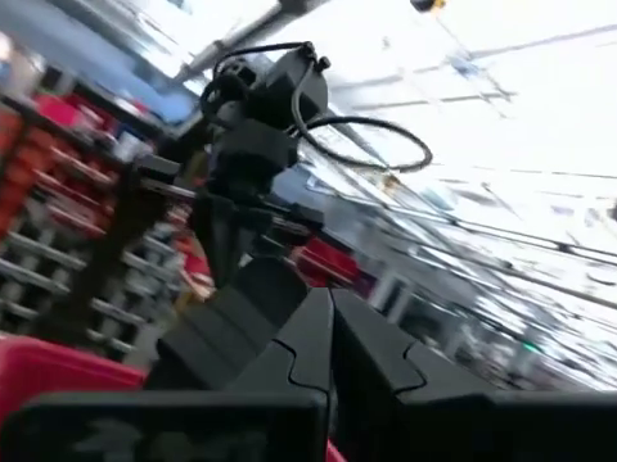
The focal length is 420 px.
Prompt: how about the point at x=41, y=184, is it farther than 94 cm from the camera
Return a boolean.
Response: True

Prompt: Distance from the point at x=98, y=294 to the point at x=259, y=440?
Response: About 71 cm

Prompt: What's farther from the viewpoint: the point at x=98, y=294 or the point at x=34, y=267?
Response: The point at x=34, y=267

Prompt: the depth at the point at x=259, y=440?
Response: About 4 cm

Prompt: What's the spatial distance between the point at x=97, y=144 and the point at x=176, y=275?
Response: About 82 cm

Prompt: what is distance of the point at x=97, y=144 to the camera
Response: About 212 cm

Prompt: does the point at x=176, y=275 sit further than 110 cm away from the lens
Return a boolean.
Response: True

